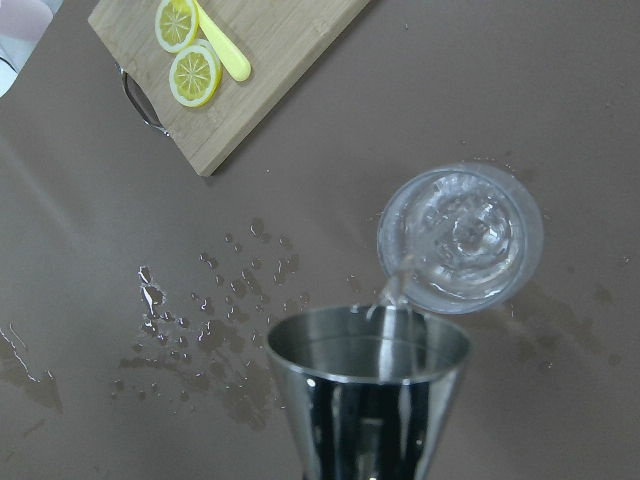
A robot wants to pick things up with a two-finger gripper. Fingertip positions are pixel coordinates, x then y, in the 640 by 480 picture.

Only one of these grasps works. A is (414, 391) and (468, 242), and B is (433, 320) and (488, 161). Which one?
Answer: B

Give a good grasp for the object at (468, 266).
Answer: [[425, 162], [498, 322]]

